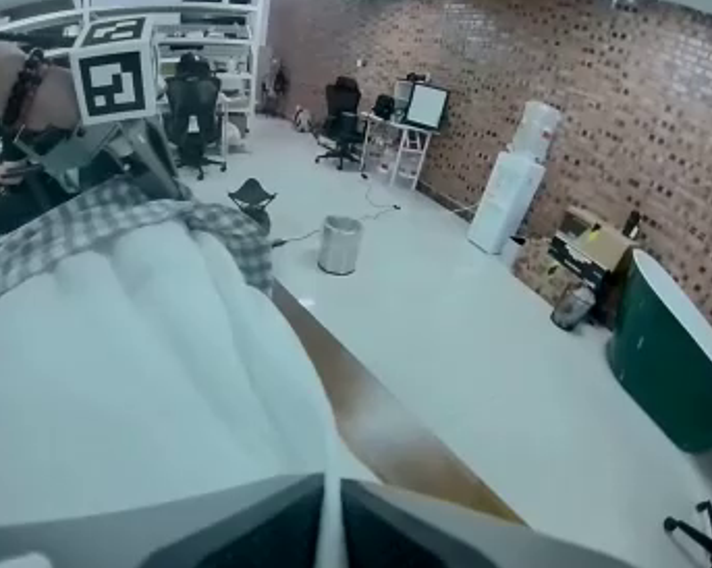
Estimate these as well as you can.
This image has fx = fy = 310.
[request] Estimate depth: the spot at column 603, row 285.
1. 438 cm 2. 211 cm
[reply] 2
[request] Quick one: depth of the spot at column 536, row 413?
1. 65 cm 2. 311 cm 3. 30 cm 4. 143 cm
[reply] 4
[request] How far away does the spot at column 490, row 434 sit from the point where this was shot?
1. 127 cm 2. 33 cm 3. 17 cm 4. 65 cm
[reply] 1
